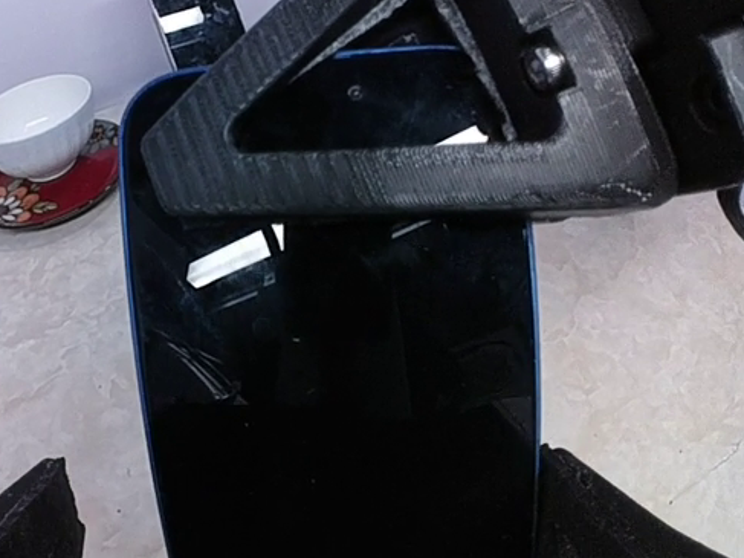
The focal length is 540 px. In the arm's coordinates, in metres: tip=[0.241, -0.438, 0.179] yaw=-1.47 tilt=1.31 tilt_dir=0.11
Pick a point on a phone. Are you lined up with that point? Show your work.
Phone: pixel (336, 369)
Going straight down, the gripper lands at: (303, 490)
Gap right in the image ~ 0.007 m
Gap up in the image ~ 0.013 m
Image right, in the arm's axes = (cos(yaw), sin(yaw)) = (cos(-1.47), sin(-1.47)) = (0.101, -0.995)
Image up, in the arm's axes = (-sin(yaw), cos(yaw)) = (0.995, 0.101)
Move = gap right * image right + gap up * image up = 0.007 * (0.101, -0.995) + 0.013 * (0.995, 0.101) = (0.014, -0.006) m
Goal = tip + move = (0.241, -0.438) + (0.014, -0.006) = (0.255, -0.444) m
Distance to move = sqrt(0.014**2 + (-0.006)**2) = 0.015 m
Lined up (within 0.02 m)? 0.015 < 0.02, so yes
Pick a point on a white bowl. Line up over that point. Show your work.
White bowl: pixel (42, 145)
Going straight down, the gripper lands at: (303, 490)
Gap right in the image ~ -0.207 m
Gap up in the image ~ 0.307 m
Image right, in the arm's axes = (cos(yaw), sin(yaw)) = (cos(-1.47), sin(-1.47)) = (0.101, -0.995)
Image up, in the arm's axes = (-sin(yaw), cos(yaw)) = (0.995, 0.101)
Move = gap right * image right + gap up * image up = -0.207 * (0.101, -0.995) + 0.307 * (0.995, 0.101) = (0.285, 0.237) m
Goal = tip + move = (0.241, -0.438) + (0.285, 0.237) = (0.526, -0.201) m
Distance to move = sqrt(0.285**2 + 0.237**2) = 0.371 m
Lined up before the move (within 0.02 m)? 0.371 >= 0.02, so no
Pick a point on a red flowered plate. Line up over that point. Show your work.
Red flowered plate: pixel (14, 204)
Going straight down, the gripper lands at: (303, 490)
Gap right in the image ~ -0.254 m
Gap up in the image ~ 0.304 m
Image right, in the arm's axes = (cos(yaw), sin(yaw)) = (cos(-1.47), sin(-1.47)) = (0.101, -0.995)
Image up, in the arm's axes = (-sin(yaw), cos(yaw)) = (0.995, 0.101)
Move = gap right * image right + gap up * image up = -0.254 * (0.101, -0.995) + 0.304 * (0.995, 0.101) = (0.277, 0.283) m
Goal = tip + move = (0.241, -0.438) + (0.277, 0.283) = (0.518, -0.155) m
Distance to move = sqrt(0.277**2 + 0.283**2) = 0.396 m
Lined up before the move (within 0.02 m)? 0.396 >= 0.02, so no
